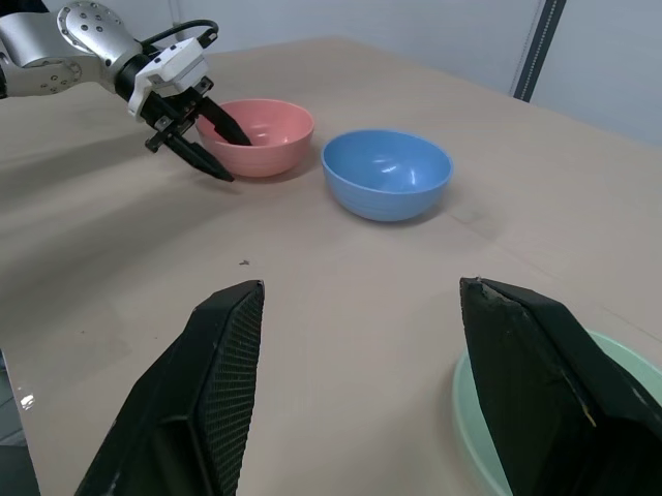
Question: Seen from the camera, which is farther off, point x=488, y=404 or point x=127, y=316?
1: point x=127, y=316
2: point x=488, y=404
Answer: 1

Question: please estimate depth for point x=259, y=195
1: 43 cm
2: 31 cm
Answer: 1

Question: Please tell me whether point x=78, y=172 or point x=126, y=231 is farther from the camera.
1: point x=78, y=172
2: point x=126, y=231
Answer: 1

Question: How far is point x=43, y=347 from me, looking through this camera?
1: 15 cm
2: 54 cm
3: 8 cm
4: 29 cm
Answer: 4

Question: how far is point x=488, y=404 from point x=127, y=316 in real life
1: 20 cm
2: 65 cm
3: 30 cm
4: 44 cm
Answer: 3

